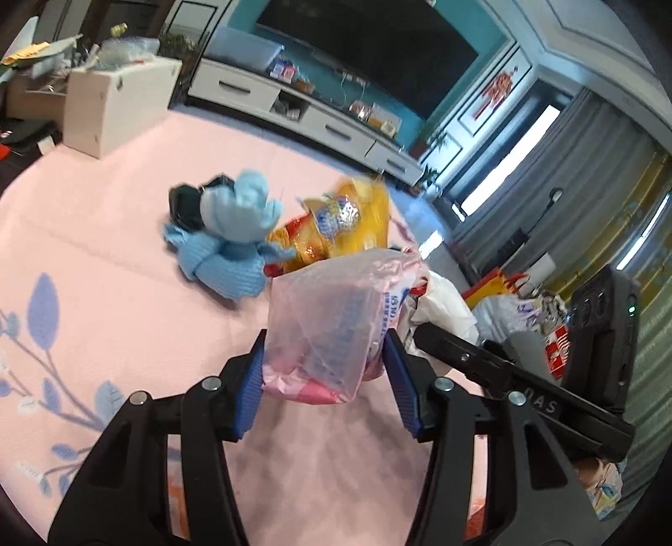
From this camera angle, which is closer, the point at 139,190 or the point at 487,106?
the point at 139,190

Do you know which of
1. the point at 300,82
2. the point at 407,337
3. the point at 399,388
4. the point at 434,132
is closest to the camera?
the point at 399,388

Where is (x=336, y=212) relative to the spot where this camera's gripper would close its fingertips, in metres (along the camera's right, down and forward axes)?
(0.008, -0.080, 0.067)

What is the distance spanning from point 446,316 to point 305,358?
98 mm

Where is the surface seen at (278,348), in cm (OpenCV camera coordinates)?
(-1.8, 3.0, 9.4)

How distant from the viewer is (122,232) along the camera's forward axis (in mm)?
192

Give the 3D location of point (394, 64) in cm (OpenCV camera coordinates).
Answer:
(53.7, -162.5, 150.2)

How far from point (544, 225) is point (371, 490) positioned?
7.431 ft

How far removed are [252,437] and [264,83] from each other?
5.975 ft

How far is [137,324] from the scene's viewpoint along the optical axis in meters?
0.158

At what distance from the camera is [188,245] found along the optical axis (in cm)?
19.6

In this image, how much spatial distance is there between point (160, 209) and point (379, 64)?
6.792ft

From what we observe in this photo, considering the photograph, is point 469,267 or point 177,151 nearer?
point 177,151

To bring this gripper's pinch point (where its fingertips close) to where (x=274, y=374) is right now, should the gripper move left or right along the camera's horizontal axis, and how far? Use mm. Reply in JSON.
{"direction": "left", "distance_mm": 20}

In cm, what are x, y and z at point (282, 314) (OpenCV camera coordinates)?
(-1.7, 1.7, 9.5)

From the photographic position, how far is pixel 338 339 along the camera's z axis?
0.295ft

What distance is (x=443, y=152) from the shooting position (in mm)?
2262

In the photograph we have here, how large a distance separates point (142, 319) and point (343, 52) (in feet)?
6.839

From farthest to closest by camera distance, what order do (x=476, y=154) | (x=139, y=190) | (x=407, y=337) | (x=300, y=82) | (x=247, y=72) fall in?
(x=476, y=154) > (x=300, y=82) > (x=247, y=72) > (x=139, y=190) > (x=407, y=337)

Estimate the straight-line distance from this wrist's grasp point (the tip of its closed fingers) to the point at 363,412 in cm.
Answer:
13.8

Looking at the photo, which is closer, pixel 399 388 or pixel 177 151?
pixel 399 388

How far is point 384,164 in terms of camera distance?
6.585 feet

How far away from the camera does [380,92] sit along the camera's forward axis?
1722 millimetres

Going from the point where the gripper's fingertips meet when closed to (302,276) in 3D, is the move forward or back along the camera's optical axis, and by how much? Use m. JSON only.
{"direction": "back", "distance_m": 0.031}

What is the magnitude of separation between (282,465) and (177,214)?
0.758 feet

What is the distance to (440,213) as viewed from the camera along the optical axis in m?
2.667

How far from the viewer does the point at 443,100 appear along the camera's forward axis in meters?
1.776
